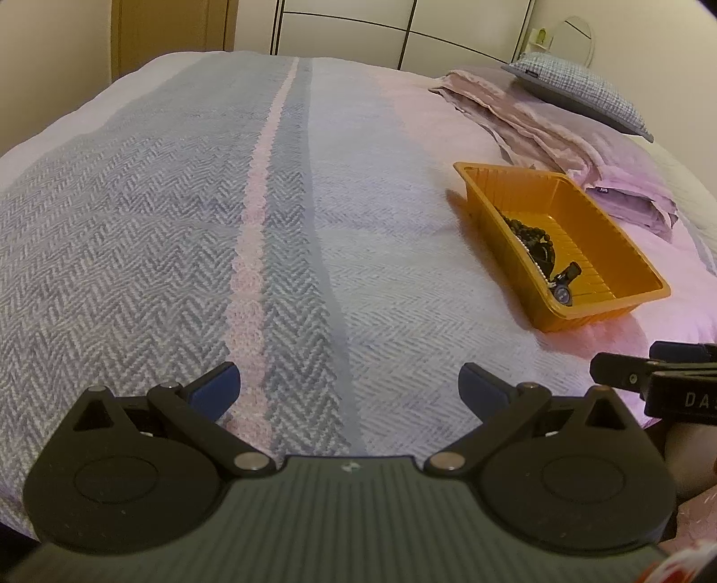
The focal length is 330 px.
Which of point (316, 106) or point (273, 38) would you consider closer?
point (316, 106)

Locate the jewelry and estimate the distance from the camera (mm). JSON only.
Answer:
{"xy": [538, 245], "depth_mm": 342}

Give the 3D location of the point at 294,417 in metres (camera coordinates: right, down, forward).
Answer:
(-0.033, 0.078, 0.187)

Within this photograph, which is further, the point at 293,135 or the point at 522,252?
the point at 293,135

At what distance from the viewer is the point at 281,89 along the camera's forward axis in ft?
2.199

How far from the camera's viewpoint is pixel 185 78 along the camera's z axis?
2.164 feet

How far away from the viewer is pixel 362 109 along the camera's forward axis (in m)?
0.656

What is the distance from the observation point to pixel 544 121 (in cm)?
58.3

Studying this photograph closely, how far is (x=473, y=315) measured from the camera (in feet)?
0.880

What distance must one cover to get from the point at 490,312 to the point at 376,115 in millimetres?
543

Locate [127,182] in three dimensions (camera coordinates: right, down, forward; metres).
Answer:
(-0.239, -0.113, 0.287)

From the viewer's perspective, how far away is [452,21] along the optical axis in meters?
1.629

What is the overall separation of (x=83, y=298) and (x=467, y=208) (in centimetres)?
42.8

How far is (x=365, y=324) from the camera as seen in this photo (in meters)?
0.245

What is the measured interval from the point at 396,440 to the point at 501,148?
0.734 meters

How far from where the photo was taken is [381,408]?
0.201 meters

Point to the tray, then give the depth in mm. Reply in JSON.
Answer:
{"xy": [628, 251], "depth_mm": 306}

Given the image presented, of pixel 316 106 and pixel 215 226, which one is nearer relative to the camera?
pixel 215 226

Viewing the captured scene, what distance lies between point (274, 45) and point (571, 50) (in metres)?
1.893
